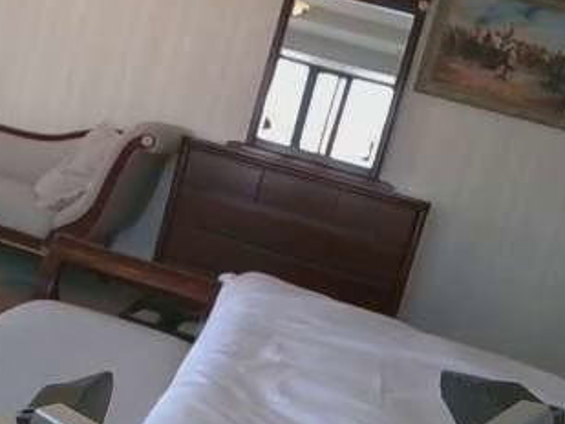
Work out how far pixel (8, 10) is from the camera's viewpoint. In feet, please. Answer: 12.5 feet
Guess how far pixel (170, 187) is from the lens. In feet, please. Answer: 11.1 feet
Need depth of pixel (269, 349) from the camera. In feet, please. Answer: 4.3 feet
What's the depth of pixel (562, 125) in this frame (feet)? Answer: 12.0 feet
